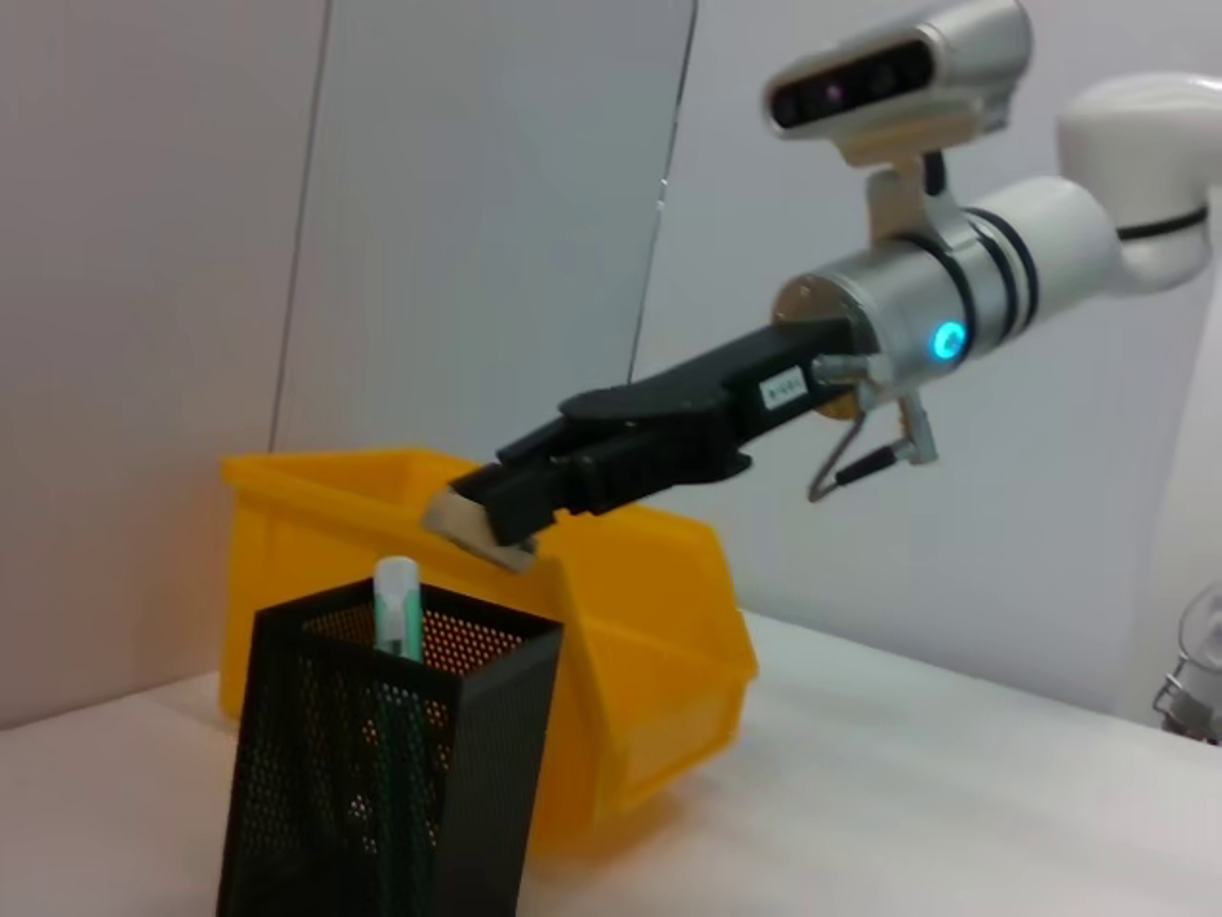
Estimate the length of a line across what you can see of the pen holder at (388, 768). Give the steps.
Real size ~ 9.3 cm
Edges: (239, 739), (535, 781)
Size in pixels = sqrt((535 - 239)**2 + (781 - 739)**2) = 299 px
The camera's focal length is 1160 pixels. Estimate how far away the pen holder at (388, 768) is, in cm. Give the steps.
Distance from the camera = focal length * real size / size in pixels = 1160 * 9.3 / 299 = 36.1 cm
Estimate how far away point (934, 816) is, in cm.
55.4
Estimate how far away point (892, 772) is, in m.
0.603
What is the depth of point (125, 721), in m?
0.513
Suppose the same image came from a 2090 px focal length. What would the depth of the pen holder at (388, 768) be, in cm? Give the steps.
Distance from the camera = focal length * real size / size in pixels = 2090 * 9.3 / 299 = 65.0 cm
